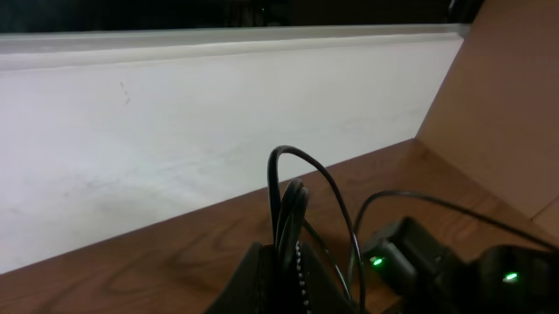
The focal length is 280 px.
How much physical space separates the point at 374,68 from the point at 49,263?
782 millimetres

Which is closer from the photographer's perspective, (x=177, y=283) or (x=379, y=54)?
(x=177, y=283)

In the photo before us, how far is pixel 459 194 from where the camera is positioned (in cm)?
83.1

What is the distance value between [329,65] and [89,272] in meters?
0.609

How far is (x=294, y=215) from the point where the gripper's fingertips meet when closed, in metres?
0.015

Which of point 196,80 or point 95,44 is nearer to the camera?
point 95,44

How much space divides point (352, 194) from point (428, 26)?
1.620 feet

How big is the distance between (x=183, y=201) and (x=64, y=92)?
12.26 inches

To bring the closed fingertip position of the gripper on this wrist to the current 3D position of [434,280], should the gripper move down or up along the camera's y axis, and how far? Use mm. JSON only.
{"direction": "down", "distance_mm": 83}

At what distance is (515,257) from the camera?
0.840 feet

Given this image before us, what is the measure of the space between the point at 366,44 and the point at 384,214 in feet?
1.364

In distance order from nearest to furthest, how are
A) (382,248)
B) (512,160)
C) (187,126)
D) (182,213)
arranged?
(382,248)
(187,126)
(182,213)
(512,160)

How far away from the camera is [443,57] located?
0.821 metres

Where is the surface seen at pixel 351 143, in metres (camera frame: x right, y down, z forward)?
(0.204, -0.040, 0.832)

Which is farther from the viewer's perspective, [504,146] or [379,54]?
[504,146]

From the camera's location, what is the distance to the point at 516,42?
72.1cm

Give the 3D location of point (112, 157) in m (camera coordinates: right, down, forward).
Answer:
(-0.279, 0.000, 0.464)

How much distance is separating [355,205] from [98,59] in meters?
0.621

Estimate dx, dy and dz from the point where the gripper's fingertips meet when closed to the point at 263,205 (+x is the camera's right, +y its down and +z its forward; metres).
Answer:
(-0.044, 0.083, 0.593)

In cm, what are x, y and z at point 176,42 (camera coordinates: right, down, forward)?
(-15.5, -17.0, 41.6)

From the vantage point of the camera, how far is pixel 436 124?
3.147 feet

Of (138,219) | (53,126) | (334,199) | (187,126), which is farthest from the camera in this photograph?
(334,199)

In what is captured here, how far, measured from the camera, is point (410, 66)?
0.761 m

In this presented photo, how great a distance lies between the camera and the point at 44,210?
0.456 meters

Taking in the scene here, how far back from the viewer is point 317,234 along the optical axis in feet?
2.086

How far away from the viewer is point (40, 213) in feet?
1.497

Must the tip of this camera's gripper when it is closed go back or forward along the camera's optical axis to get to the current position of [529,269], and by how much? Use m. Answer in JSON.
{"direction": "forward", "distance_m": 0.148}
